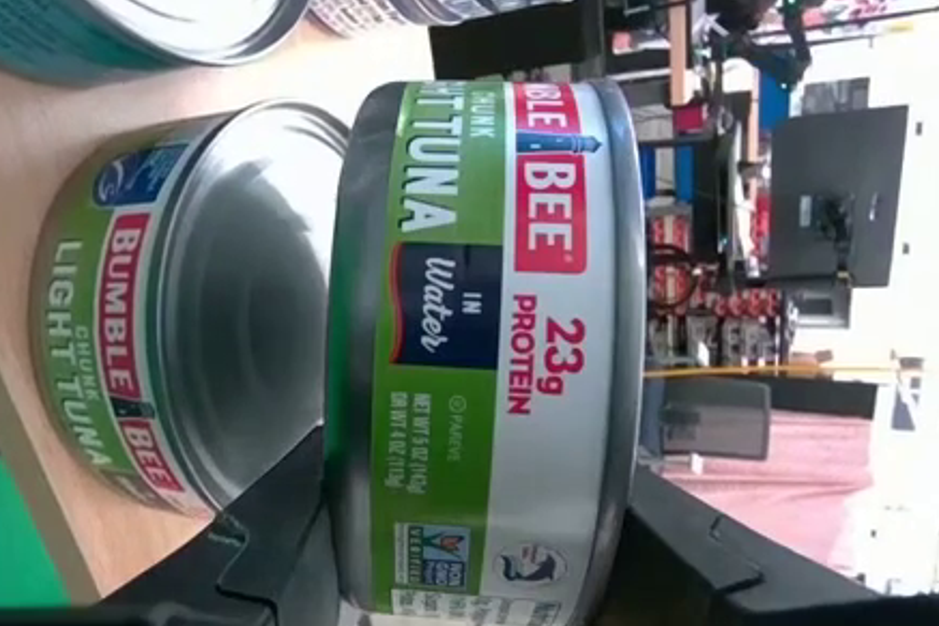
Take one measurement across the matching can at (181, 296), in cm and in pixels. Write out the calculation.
Physical span: about 6.8 cm
Endpoints: (163, 509), (197, 121)
Apparent span = sqrt((197 - 163)^2 + (509 - 121)^2) = 389 px
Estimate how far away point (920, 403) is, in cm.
378.1
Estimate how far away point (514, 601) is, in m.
0.09
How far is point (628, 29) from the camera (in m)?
2.49
